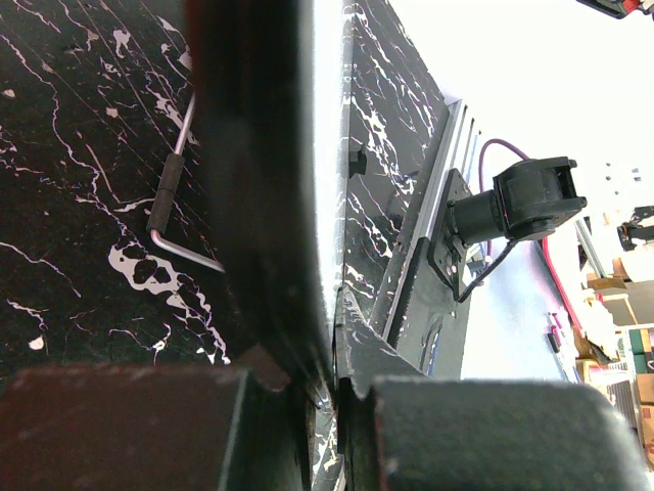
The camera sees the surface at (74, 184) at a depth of 212 millimetres.
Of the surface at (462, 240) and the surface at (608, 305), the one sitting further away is the surface at (608, 305).
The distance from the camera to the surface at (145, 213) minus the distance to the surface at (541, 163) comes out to -204 millimetres.
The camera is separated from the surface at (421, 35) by 645 millimetres.
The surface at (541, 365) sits 687 millimetres from the camera.
